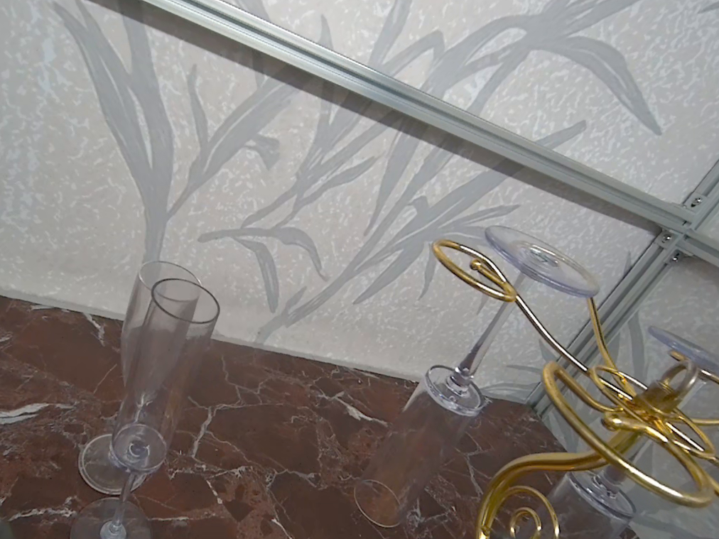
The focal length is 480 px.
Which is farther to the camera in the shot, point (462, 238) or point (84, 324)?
point (462, 238)

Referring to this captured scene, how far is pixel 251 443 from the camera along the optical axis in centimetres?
55.2

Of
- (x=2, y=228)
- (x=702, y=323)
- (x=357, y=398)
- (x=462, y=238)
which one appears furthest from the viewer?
(x=702, y=323)

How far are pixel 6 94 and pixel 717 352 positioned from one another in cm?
105.6

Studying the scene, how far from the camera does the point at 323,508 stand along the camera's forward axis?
20.87 inches

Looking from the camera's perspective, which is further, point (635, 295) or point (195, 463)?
point (635, 295)

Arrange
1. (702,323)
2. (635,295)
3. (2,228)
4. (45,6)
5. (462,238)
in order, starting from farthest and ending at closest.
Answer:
(635,295), (702,323), (462,238), (2,228), (45,6)

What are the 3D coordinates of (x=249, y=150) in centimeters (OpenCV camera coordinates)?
(-14.7, -14.7, 61.9)

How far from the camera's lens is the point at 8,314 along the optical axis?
51.0cm

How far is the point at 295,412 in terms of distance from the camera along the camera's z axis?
642 millimetres

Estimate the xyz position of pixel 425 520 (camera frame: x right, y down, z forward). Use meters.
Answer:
(0.074, 0.284, 0.603)

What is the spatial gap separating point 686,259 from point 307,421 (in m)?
0.694

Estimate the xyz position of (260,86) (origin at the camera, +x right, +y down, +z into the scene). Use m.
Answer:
(-0.126, -0.211, 0.588)

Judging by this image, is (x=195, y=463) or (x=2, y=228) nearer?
(x=195, y=463)

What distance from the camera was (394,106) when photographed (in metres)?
0.622

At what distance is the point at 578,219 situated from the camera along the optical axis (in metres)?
0.888

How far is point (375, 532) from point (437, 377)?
0.852 ft

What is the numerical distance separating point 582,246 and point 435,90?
0.406 m

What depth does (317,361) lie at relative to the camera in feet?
2.527

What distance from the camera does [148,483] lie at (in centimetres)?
43.5

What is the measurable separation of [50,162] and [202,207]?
198 millimetres

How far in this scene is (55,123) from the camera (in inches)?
19.92

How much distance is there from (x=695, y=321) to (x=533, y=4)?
0.549 m
